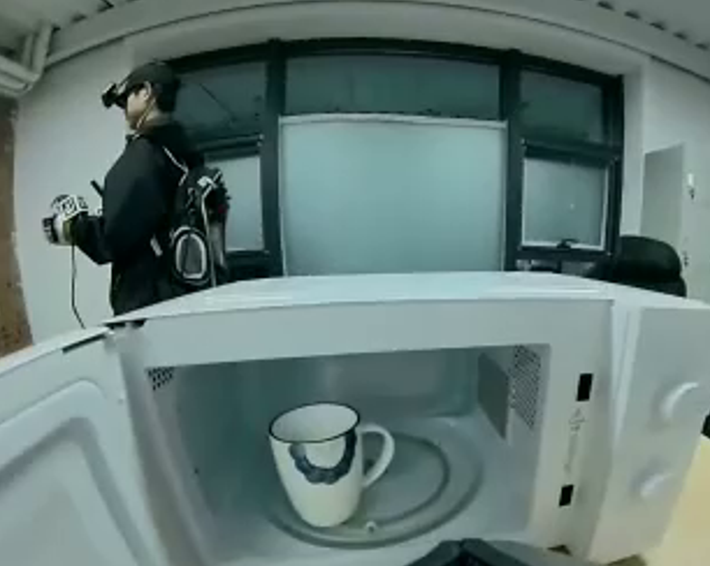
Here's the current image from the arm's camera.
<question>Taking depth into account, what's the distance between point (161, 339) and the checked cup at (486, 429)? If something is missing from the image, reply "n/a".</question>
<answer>n/a</answer>
<question>which is nearer, point (321, 321) or point (305, 432)</question>
<answer>point (321, 321)</answer>
<question>depth from camera for point (613, 560)</question>
<answer>roughly 18.3 cm</answer>
<question>Find the white cup. Give the pixel, then the depth in cm. If something is missing from the image, reply "n/a".</question>
<answer>(319, 467), 25.2 cm</answer>
